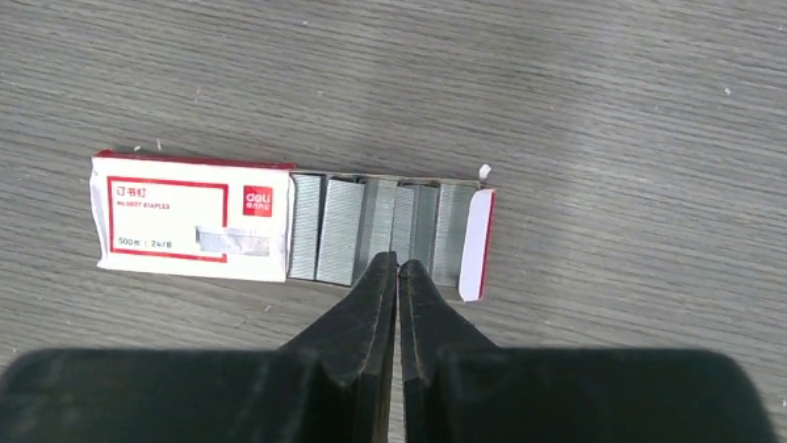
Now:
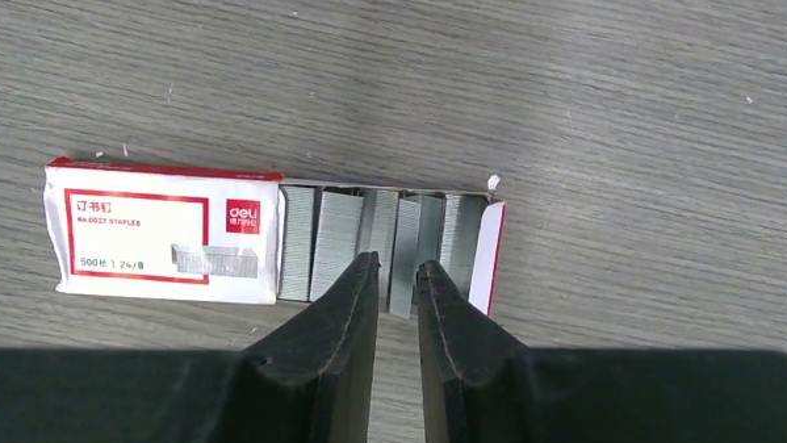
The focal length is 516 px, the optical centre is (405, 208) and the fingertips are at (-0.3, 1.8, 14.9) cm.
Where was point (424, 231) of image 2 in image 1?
[420, 217]
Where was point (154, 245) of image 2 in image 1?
[180, 226]
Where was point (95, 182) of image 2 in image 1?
[133, 170]
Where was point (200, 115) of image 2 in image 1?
[222, 112]
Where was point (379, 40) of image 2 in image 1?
[378, 43]
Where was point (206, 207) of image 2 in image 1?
[226, 192]
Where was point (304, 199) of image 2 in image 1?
[311, 186]
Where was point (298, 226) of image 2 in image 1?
[307, 211]
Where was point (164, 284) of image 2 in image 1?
[189, 262]
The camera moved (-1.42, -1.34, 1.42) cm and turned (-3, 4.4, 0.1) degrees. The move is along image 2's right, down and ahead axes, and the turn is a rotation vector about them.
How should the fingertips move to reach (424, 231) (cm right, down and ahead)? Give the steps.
Same point in image 1: (420, 217)
Lens distortion: small
With the camera's turn undone = (420, 217) rotated by (3, -4.4, -0.1) degrees = (380, 190)
Shift in x = 380 - 424 = -44 px
Pixels from centre = 380 - 405 = -25 px
Depth = (focal length * move right - pixels from centre * move ahead) / shift = (516 * (-1.42) - (-25) * 1.42) / (-44) = (-732.72 - (-35.5)) / (-44) = -697.22 / (-44) = 15.8 cm
Right of the camera = (x - centre x) * depth / focal length = (424 - 405) * 15.8 / 516 = 0.6 cm
Down from the camera = (y - centre y) * depth / focal length = (231 - 208) * 15.8 / 516 = 0.7 cm
Offset = (right, down, depth) - fingertips = (0.6, 0.7, 15.8) - (-0.3, 1.8, 14.9) = (0.9, -1.1, 0.9) cm
Between the fingers? maybe
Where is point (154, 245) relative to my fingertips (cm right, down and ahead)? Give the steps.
Same point in image 1: (180, 226)
Lens distortion: small
With the camera's turn undone = (180, 226) rotated by (3, -4.4, -0.1) degrees = (131, 200)
Shift in y = 200 - 245 = -45 px
Pixels from centre = 200 - 208 = -8 px
Depth = (focal length * move down - pixels from centre * move ahead) / shift = (516 * (-1.34) - (-8) * 1.42) / (-45) = (-691.44 - (-11.36)) / (-45) = -680.08 / (-45) = 15.1 cm
Right of the camera = (x - centre x) * depth / focal length = (154 - 405) * 15.1 / 516 = -7.3 cm
Down from the camera = (y - centre y) * depth / focal length = (245 - 208) * 15.1 / 516 = 1.1 cm
Offset = (right, down, depth) - fingertips = (-7.3, 1.1, 15.1) - (-0.3, 1.8, 14.9) = (-7.0, -0.7, 0.2) cm
Between the fingers? no
